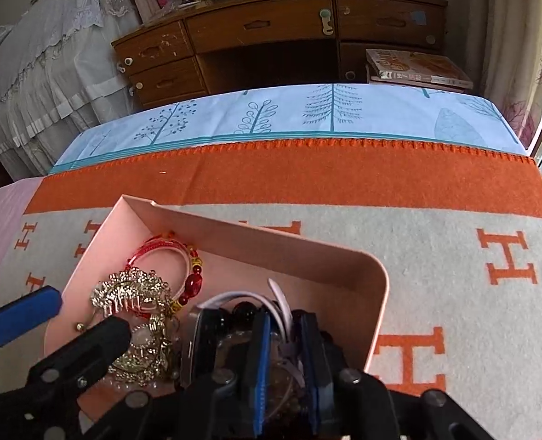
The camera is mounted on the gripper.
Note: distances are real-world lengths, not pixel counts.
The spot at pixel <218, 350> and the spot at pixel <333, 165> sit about 16.3 centimetres from each other.
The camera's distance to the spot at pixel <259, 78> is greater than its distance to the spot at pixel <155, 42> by 32.6 centimetres.
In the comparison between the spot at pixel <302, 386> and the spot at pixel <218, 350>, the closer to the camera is the spot at pixel <302, 386>.
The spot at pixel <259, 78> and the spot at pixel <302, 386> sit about 126.6 centimetres from each other.
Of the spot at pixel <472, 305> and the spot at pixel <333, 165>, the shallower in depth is the spot at pixel <472, 305>.
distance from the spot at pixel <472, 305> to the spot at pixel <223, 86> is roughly 114.5 centimetres
